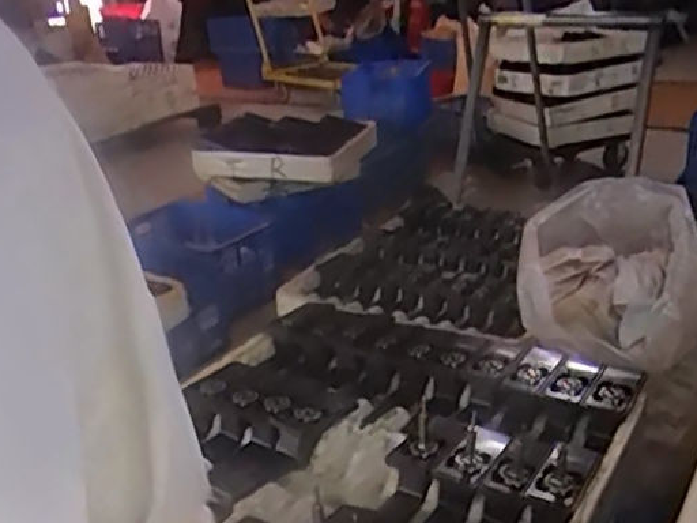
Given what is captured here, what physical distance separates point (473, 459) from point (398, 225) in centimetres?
109.9

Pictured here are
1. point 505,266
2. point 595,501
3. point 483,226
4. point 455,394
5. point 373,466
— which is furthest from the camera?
point 483,226

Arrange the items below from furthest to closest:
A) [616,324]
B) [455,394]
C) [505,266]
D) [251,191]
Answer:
[251,191]
[505,266]
[616,324]
[455,394]

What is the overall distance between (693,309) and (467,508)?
63.9cm

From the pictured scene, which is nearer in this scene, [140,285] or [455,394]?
[140,285]

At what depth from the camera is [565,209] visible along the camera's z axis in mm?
1333

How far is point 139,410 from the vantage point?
332 mm

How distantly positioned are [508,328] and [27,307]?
1096 mm

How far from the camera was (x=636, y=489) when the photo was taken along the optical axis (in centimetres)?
124.5

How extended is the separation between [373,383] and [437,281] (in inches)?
21.50

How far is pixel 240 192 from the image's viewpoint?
9.315ft

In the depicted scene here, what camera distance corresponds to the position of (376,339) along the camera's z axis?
1015mm

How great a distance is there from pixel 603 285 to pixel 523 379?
350 millimetres

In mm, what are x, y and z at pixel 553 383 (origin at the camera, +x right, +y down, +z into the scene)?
(229, 136, 887)

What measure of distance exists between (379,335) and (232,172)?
1.931m

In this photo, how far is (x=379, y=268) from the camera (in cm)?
164.4

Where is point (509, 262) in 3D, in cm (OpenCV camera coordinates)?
(31.2, 0.1, 153.5)

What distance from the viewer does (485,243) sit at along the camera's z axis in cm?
177.2

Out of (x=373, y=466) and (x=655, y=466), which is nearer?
(x=373, y=466)

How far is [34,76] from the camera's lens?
28.9 cm

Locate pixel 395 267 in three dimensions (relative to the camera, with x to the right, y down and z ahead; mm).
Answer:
(98, 13, 1665)

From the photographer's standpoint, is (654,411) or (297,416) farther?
(654,411)

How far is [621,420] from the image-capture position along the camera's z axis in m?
0.841
